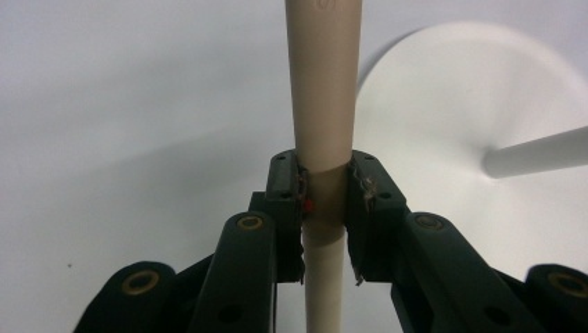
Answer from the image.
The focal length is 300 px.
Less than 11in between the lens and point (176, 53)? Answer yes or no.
Yes.
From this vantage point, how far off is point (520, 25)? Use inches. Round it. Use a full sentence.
From the lens, point (520, 25) is about 9in away.
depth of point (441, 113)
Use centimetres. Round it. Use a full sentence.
The camera sees point (441, 113) at a depth of 21cm.
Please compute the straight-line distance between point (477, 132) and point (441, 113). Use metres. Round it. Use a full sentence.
From point (477, 132) to point (441, 113) it is 0.03m.
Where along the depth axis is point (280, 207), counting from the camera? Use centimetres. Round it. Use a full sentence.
The range from the camera to point (280, 207) is 8cm.
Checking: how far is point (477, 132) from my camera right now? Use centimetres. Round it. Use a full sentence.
The estimated depth of point (477, 132) from the camera is 21cm.
